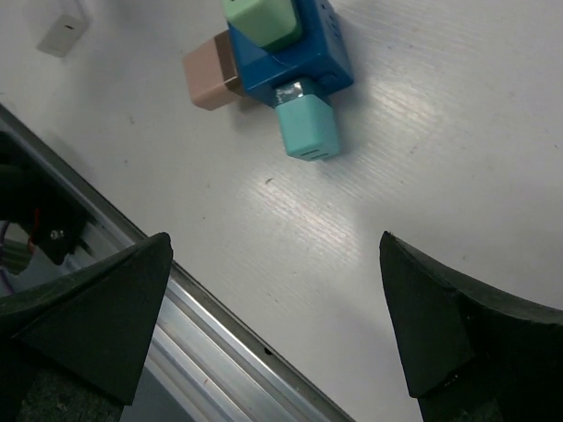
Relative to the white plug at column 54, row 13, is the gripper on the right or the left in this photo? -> right
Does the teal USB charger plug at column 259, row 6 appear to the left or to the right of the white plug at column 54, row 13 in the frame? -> right
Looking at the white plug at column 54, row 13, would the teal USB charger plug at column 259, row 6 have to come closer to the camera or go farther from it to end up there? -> farther
